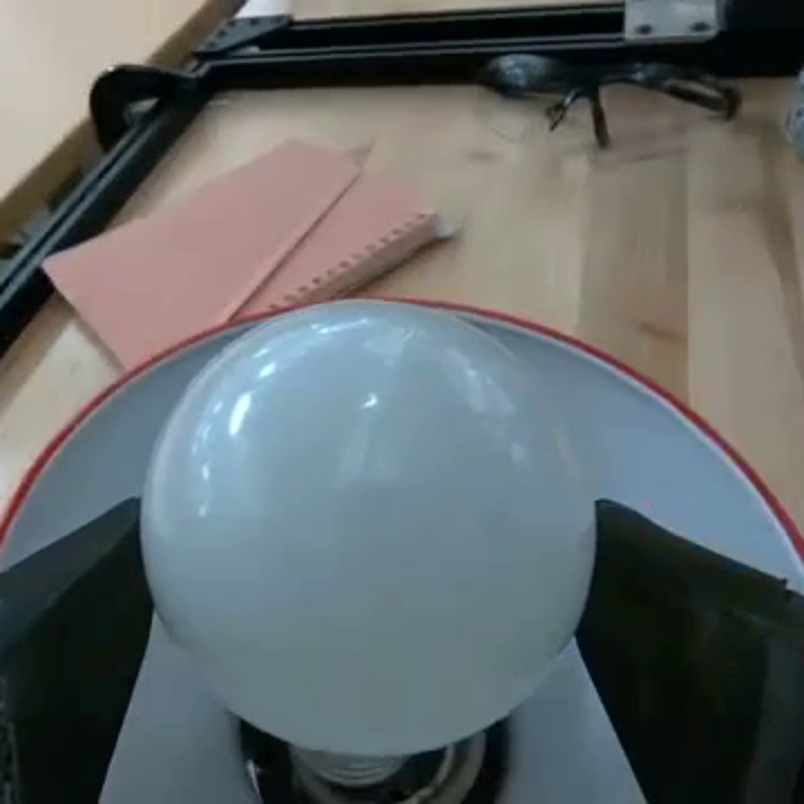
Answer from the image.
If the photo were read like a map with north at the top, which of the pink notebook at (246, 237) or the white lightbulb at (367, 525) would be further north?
the pink notebook
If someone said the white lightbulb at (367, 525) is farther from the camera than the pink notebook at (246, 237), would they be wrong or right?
wrong
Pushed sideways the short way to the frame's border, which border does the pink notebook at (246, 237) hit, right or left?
left
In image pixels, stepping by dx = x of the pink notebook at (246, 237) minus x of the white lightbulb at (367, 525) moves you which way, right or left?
left
